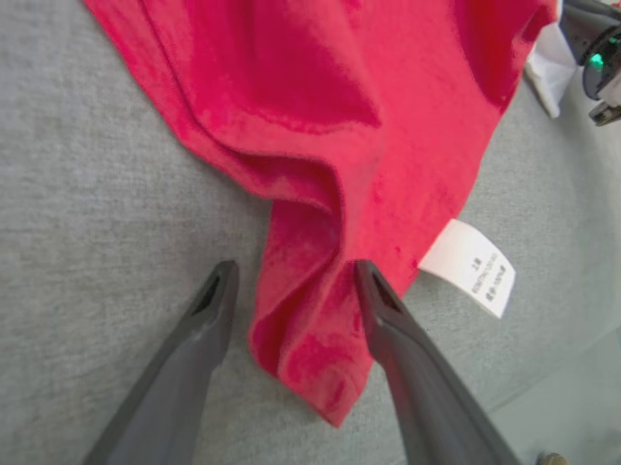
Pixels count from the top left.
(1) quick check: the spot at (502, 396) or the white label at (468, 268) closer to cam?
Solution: white label at (468, 268)
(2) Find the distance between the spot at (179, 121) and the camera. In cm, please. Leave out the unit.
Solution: 8.2
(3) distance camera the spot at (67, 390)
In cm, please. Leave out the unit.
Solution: 6.5
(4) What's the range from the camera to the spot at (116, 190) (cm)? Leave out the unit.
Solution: 7.3
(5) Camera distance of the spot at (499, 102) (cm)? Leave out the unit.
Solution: 15.9
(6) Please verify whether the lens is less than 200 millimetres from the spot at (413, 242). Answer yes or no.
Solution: yes
